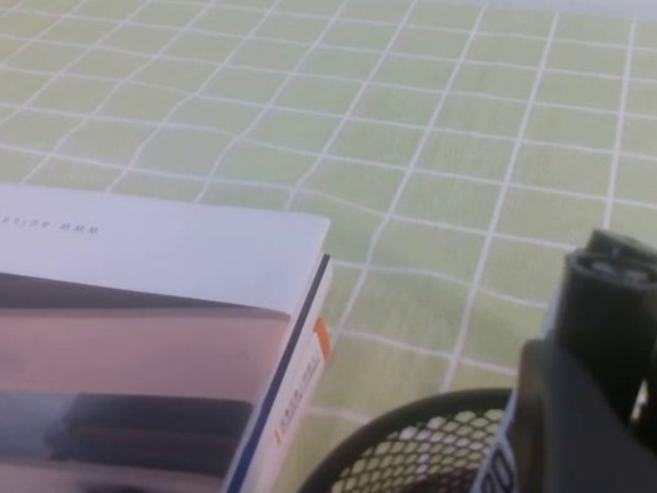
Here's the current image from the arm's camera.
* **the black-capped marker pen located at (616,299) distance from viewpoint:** 12 centimetres.
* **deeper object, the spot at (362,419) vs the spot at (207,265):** The spot at (362,419).
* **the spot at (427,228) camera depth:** 37 centimetres.
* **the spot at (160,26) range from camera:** 54 centimetres.
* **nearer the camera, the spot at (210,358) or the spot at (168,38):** The spot at (210,358).
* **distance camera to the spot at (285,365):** 23 centimetres.
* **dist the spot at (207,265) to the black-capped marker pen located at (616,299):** 15 centimetres.
